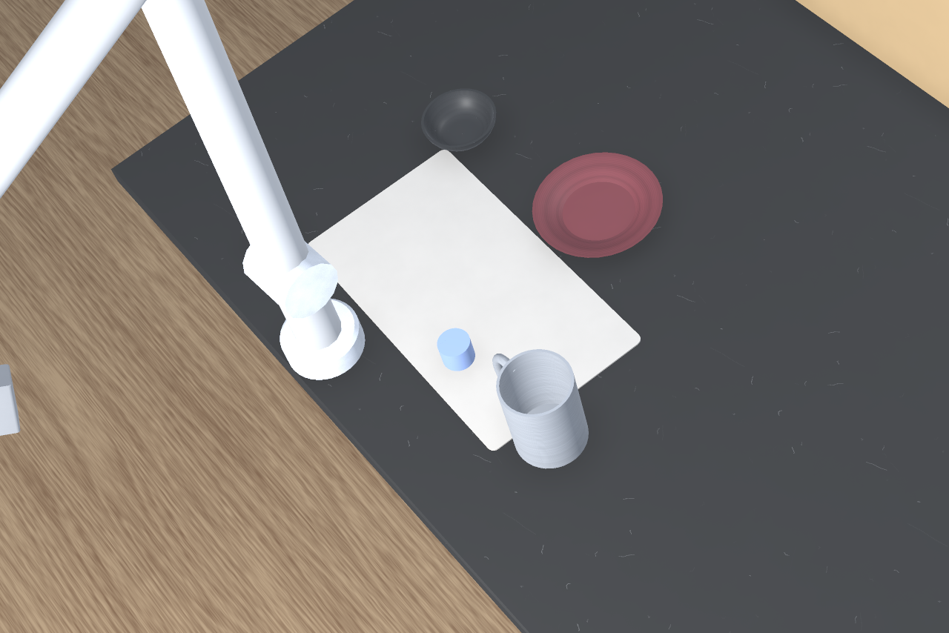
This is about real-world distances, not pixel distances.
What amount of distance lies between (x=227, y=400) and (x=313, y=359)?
34.05 inches

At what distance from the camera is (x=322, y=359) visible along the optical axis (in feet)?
6.122

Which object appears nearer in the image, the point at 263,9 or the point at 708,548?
the point at 708,548

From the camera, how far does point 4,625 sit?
2.555 m

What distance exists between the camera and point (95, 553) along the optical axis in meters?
2.594

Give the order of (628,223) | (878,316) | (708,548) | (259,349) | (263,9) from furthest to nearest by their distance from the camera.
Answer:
(263,9), (259,349), (628,223), (878,316), (708,548)

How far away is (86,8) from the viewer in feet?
4.624

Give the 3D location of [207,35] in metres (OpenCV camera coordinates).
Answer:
(-0.230, -0.241, 1.495)

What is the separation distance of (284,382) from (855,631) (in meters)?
1.275

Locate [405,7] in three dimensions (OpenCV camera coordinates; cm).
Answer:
(-8.6, -38.9, 218.4)

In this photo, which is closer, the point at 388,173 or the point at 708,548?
the point at 708,548

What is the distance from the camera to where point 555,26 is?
6.948 feet

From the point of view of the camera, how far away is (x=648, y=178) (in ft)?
6.368

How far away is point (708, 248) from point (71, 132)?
155.9 cm

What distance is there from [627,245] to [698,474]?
0.285 metres

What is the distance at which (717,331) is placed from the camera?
1.833 meters

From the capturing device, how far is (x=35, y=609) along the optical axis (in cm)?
256.0
